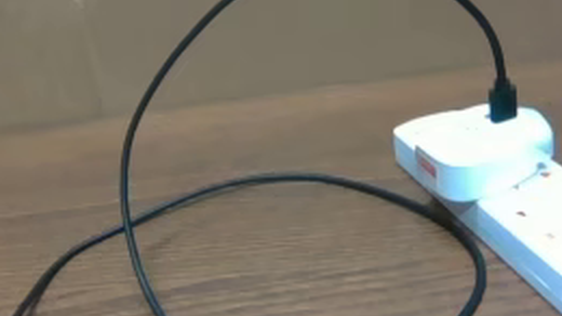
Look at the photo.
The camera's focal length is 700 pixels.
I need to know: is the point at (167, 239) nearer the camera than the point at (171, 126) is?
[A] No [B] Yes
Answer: [B]
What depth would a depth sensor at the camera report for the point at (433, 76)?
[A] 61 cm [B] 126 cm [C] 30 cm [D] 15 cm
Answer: [A]
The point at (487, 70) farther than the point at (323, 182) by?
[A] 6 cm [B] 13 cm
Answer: [B]
